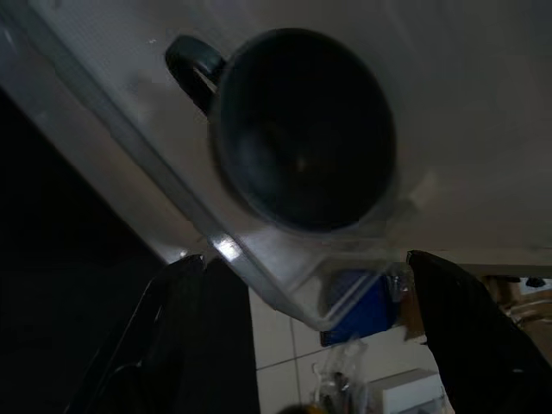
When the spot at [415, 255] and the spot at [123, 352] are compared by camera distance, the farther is the spot at [415, 255].
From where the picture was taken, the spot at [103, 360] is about 6.6 centimeters away.
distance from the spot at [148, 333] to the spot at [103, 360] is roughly 0.9 centimeters
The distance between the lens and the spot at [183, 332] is 8.8 centimeters.
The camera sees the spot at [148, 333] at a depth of 7.0 centimeters.
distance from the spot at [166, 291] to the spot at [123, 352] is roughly 1.6 centimeters
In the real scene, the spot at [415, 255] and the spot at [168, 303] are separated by 7.1 centimeters, point to point.
